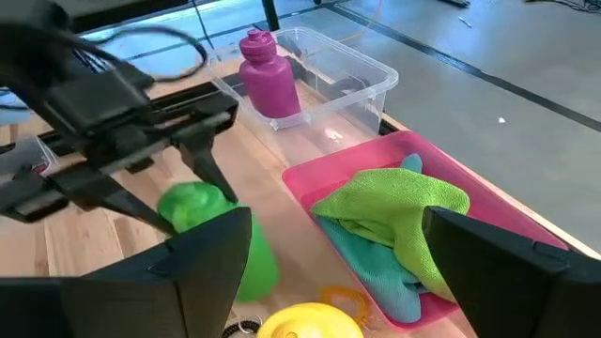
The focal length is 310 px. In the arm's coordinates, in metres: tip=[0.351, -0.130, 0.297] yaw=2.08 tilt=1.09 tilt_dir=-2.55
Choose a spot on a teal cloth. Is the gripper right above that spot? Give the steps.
Teal cloth: at (371, 268)
Spot straight below the gripper: (349, 328)
Offset right in the image ≈ 0.025 m
Offset up in the image ≈ 0.074 m
Image right, in the arm's axes = (cos(yaw), sin(yaw)) = (cos(2.08), sin(2.08)) = (-0.487, 0.873)
Image up, in the arm's axes = (-sin(yaw), cos(yaw)) = (-0.873, -0.487)
Move = offset right * image right + offset up * image up = 0.025 * (-0.487, 0.873) + 0.074 * (-0.873, -0.487) = (-0.077, -0.014) m
New position = tip + move = (0.351, -0.130) + (-0.077, -0.014) = (0.274, -0.144) m
Length of the move = sqrt((-0.077)^2 + (-0.014)^2) = 0.078 m
Lined up (within 0.02 m)? 0.078 >= 0.02, so no
